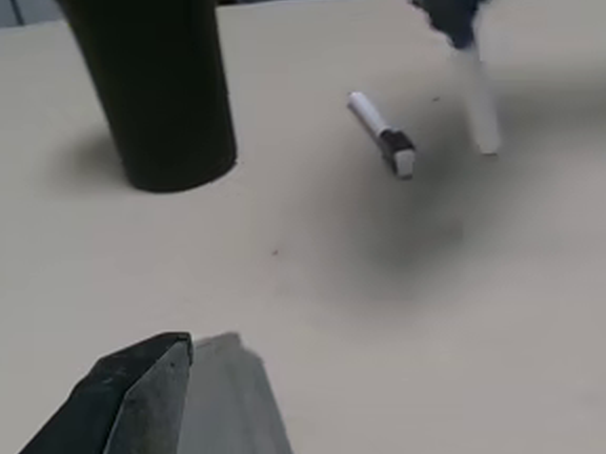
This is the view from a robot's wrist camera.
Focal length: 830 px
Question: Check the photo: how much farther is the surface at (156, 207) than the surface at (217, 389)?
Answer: 173 mm.

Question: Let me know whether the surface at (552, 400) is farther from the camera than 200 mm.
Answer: Yes.

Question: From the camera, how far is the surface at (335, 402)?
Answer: 263 mm.

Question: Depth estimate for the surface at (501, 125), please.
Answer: 426 mm.

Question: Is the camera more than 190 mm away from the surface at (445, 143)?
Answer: Yes.

